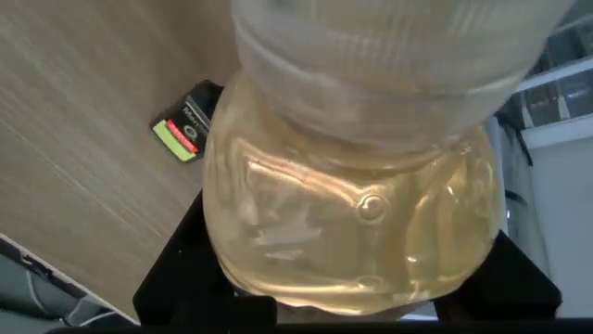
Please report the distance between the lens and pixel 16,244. 10.0 inches
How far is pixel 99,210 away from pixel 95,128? 3.3 inches
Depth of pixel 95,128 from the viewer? 12.1 inches
